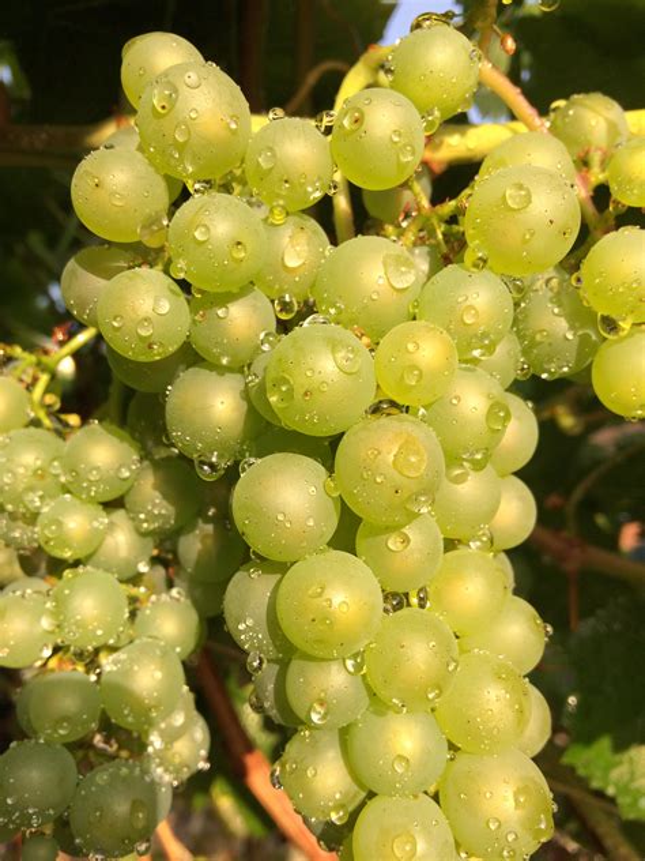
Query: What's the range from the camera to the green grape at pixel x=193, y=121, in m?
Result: approximately 0.185 m
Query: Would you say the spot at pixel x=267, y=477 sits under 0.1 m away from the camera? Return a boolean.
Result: false
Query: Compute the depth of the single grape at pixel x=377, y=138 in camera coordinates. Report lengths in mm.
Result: approximately 189 mm
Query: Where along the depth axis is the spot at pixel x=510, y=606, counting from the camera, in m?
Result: approximately 0.202 m
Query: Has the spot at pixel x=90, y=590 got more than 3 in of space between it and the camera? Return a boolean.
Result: true
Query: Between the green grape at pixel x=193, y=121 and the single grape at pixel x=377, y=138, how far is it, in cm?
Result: approximately 2.6 cm
